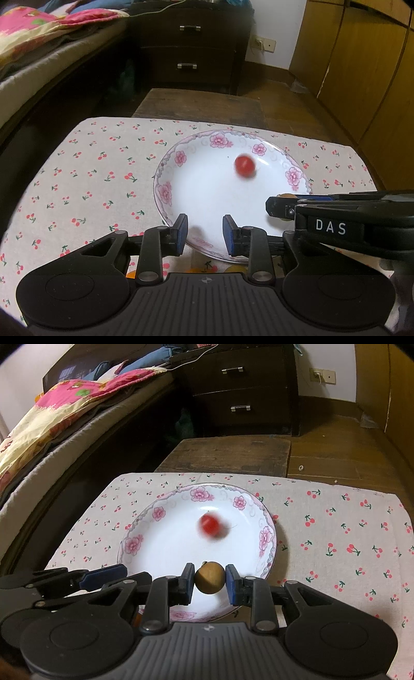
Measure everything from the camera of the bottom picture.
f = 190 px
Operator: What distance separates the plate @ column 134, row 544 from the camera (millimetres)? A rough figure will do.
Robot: 242
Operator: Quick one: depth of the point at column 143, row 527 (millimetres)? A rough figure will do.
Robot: 256
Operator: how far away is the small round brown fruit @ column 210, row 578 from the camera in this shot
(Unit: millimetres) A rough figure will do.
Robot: 126
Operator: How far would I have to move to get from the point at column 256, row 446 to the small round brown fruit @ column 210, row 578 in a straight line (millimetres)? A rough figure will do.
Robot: 335
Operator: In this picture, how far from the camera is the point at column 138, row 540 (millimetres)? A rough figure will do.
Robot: 248
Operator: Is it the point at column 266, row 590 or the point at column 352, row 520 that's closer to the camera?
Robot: point at column 266, row 590
